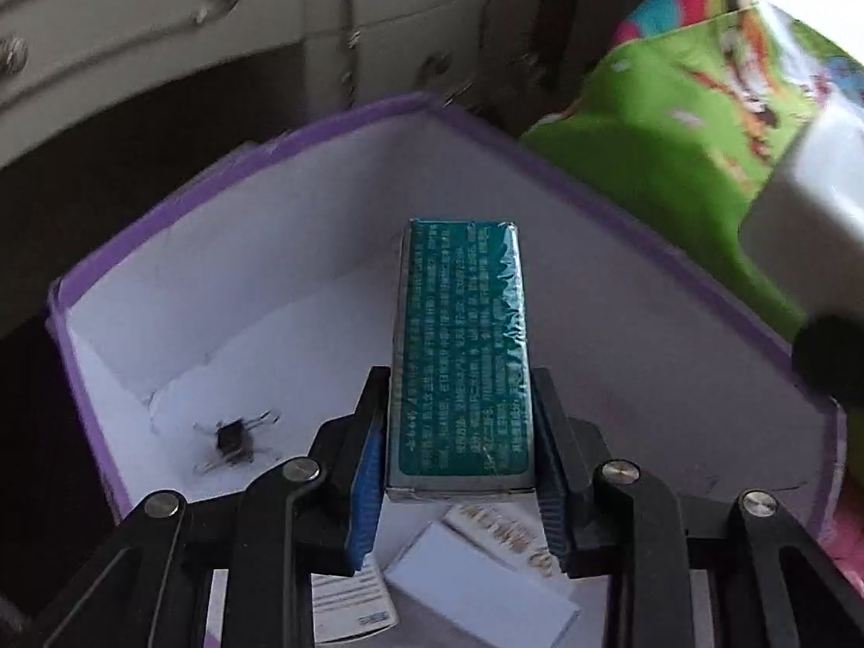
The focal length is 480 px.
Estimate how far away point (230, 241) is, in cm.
24.9
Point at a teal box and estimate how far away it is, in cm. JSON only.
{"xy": [458, 414], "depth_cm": 10.2}
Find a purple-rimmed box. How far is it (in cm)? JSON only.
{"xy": [247, 298], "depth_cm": 28.0}
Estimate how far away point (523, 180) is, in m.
0.27
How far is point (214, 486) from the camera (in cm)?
22.5
